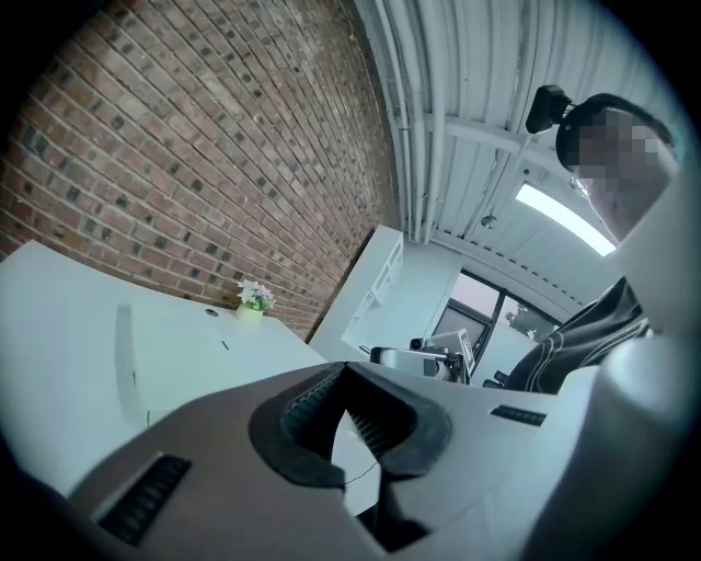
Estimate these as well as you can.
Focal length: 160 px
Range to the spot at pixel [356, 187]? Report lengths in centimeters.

About 116.1 cm

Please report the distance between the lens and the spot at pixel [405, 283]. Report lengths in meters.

About 2.562 m

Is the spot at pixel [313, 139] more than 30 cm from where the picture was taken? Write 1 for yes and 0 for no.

1

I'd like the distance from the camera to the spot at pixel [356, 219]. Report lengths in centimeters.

About 135.7 cm

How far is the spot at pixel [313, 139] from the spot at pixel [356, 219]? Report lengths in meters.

About 0.743 m

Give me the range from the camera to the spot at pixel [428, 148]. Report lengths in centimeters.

About 120.6 cm

